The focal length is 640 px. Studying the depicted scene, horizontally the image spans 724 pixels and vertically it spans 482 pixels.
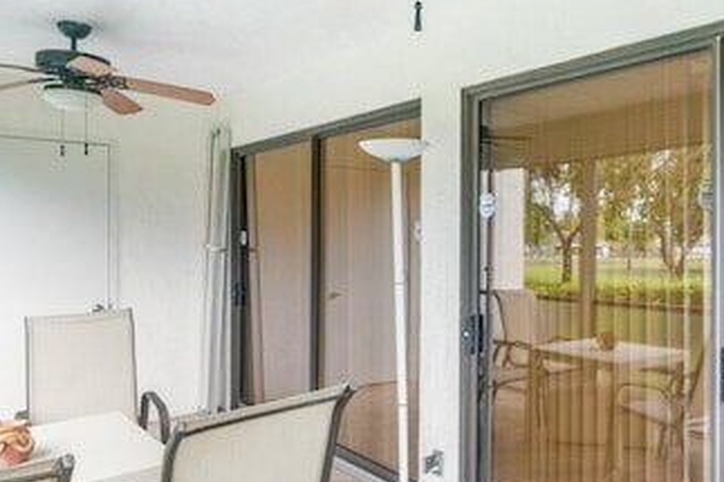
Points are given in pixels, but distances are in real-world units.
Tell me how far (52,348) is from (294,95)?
6.72ft

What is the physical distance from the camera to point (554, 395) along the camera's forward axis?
8.49 ft

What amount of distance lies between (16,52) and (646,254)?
3.85 m

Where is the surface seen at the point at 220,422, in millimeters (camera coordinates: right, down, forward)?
(-332, 452, 1711)

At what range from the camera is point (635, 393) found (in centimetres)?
223

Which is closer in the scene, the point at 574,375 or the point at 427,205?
the point at 574,375

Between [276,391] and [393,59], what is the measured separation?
8.44ft

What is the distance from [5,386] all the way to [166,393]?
105cm

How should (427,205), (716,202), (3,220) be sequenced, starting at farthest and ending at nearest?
(3,220) > (427,205) > (716,202)

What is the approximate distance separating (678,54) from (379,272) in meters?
2.14

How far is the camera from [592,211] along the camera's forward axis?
238cm

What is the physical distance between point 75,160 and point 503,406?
3.66 meters

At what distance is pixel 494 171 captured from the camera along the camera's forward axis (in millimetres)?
2824

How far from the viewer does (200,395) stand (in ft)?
17.9

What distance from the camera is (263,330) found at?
4997mm

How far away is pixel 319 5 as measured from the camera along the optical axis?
3135mm

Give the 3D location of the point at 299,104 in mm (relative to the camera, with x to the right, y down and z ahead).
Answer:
(-368, -888, 4336)

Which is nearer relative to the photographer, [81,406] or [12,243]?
[81,406]

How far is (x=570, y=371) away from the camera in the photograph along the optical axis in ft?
8.29

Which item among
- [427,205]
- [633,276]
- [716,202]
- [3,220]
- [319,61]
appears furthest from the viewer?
[3,220]

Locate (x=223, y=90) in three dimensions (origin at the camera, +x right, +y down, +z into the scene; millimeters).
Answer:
(-974, -1117, 5084)

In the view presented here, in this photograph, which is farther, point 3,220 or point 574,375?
point 3,220

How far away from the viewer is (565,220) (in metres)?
2.49
